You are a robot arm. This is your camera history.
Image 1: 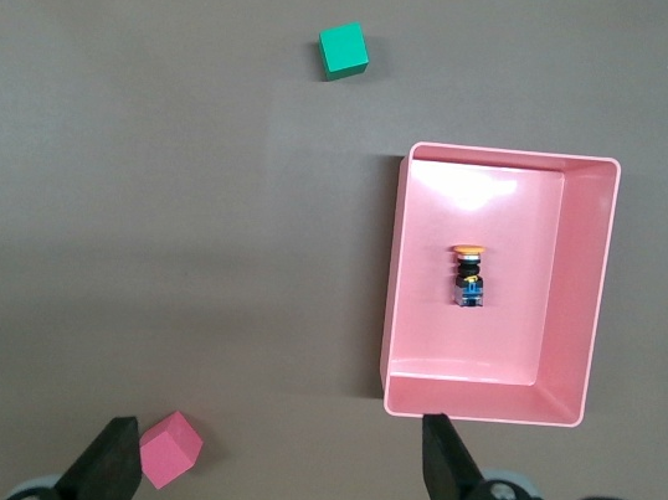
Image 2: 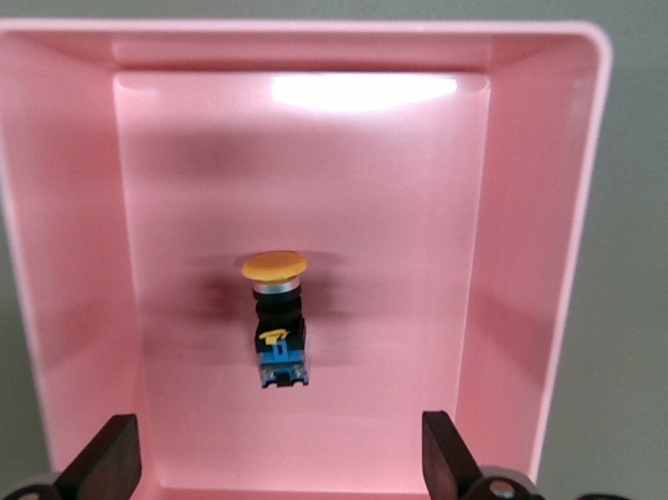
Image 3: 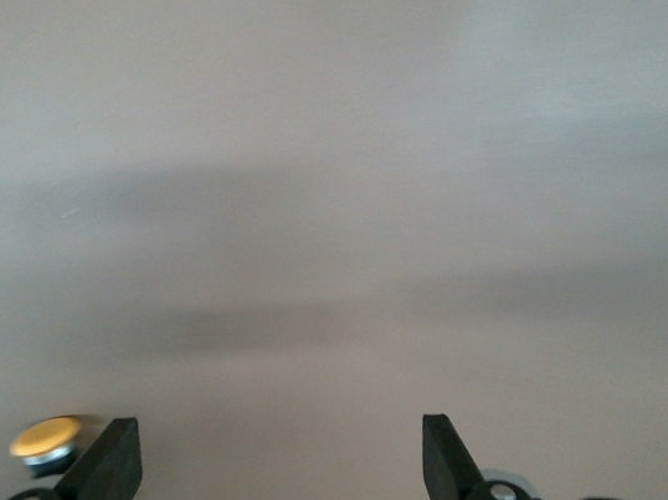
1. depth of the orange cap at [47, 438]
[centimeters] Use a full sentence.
The orange cap at [47, 438] sits 31.5 centimetres from the camera.
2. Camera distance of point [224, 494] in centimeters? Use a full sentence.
From the viewpoint of this photo, point [224, 494] is 34.4 centimetres away.
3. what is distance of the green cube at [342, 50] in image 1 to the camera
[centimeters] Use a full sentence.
Along the camera's viewing axis, the green cube at [342, 50] in image 1 is 57.1 centimetres out.
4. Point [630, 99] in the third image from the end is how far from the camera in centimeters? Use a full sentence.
As far as I can tell, point [630, 99] in the third image from the end is 64.0 centimetres from the camera.
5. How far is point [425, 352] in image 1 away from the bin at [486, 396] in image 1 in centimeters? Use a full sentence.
As the crow flies, point [425, 352] in image 1 to the bin at [486, 396] in image 1 is 9.6 centimetres.
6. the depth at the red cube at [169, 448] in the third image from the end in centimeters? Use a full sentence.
Seen from the camera, the red cube at [169, 448] in the third image from the end lies at a depth of 61.0 centimetres.
